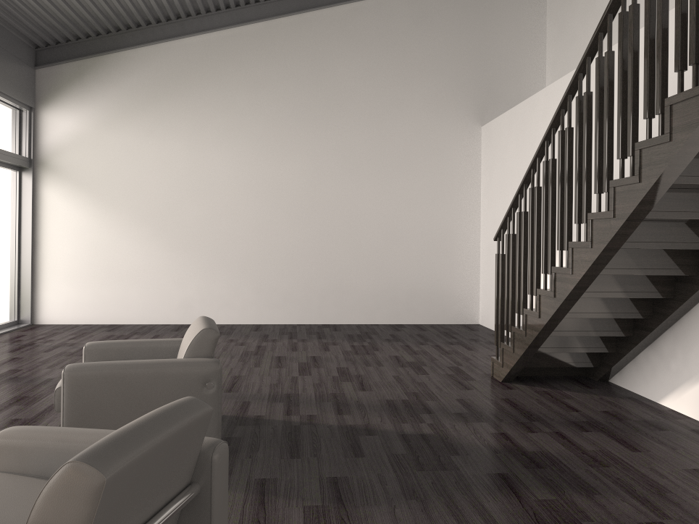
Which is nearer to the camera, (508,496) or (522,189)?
(508,496)

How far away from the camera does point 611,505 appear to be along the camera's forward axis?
302 centimetres

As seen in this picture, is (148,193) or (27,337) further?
(148,193)

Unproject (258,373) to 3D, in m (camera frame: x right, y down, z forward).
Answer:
(-0.83, 1.03, 5.93)

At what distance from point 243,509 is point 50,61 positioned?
8.25 metres

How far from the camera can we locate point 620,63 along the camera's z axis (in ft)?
11.8

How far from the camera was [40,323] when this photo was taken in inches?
363

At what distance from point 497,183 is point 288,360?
4.11 meters

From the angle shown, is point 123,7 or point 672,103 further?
point 123,7

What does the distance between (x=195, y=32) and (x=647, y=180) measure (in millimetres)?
7548

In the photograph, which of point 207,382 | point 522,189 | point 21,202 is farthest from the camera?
point 21,202

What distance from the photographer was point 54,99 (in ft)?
30.0

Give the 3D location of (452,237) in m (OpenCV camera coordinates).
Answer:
(1.56, -0.38, 9.69)

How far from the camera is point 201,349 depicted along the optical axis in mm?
3738

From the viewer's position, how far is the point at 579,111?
413 centimetres

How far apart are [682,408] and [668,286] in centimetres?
90

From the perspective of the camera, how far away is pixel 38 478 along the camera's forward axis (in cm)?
218

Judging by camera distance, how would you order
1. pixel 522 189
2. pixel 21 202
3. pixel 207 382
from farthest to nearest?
1. pixel 21 202
2. pixel 522 189
3. pixel 207 382

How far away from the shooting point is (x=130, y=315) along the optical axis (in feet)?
30.6

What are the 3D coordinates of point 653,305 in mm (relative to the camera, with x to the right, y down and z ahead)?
(2295, 330, 4840)

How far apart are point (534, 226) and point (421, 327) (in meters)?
4.59

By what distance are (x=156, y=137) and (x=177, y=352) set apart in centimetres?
574

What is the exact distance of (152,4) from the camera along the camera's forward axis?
8455mm
